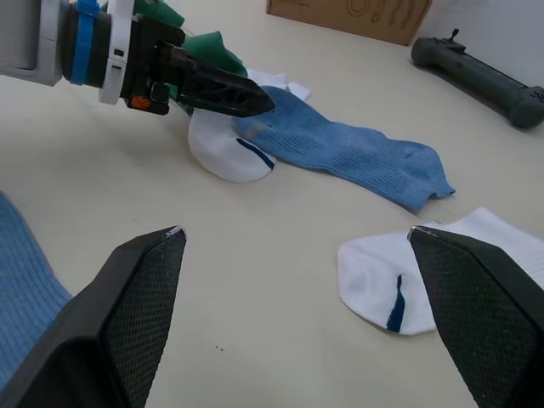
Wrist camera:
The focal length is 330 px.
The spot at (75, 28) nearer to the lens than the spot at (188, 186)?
yes
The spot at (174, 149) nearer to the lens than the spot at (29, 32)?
no
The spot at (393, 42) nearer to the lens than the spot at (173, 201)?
no
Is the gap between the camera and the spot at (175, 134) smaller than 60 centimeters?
yes
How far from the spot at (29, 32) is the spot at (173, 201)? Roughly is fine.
13 centimeters
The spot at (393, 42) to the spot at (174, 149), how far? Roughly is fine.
50 centimeters
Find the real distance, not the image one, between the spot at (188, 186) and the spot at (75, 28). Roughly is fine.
12 centimeters
